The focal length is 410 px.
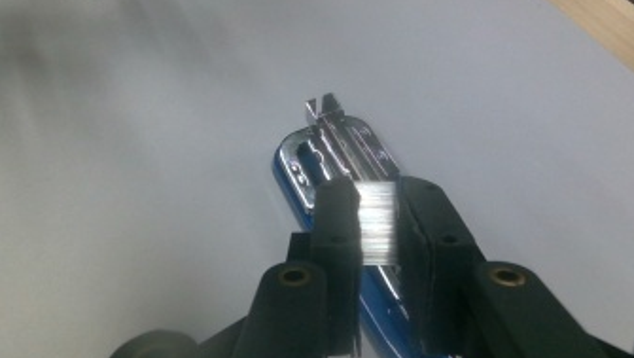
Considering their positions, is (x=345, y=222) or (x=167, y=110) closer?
(x=345, y=222)

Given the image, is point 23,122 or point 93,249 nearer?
point 93,249

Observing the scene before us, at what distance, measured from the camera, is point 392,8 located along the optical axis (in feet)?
1.024

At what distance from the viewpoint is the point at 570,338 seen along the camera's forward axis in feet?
0.172

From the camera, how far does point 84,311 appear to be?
0.619ft

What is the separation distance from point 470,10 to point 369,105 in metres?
0.130

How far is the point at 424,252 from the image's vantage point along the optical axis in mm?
76

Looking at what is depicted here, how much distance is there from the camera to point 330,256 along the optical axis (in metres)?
0.076

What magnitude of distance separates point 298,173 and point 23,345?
0.464 feet

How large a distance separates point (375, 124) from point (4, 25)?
269 mm

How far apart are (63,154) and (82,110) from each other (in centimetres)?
3.3

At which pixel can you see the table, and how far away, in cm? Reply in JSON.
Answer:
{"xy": [127, 194], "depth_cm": 22.3}

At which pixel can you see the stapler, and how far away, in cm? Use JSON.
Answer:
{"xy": [332, 161], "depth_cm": 20.2}

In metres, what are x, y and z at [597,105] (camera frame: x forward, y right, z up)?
(0.256, 0.181, 0.048)

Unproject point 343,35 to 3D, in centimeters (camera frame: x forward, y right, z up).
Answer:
(29.5, 1.9, 10.3)

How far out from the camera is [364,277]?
7.25 inches

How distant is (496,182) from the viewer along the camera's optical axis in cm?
22.5

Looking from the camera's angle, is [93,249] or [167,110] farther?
[167,110]

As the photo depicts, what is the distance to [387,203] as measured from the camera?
0.096 m
